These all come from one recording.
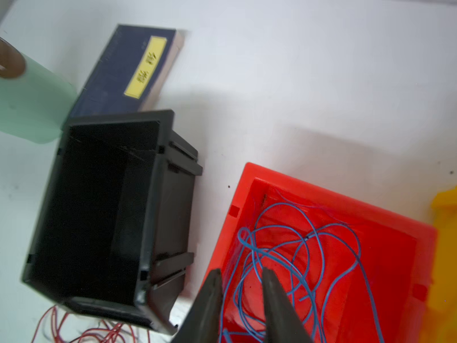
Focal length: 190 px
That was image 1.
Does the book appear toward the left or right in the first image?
left
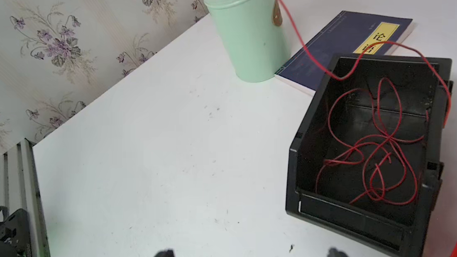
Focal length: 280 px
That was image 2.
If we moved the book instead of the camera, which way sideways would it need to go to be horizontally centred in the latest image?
left
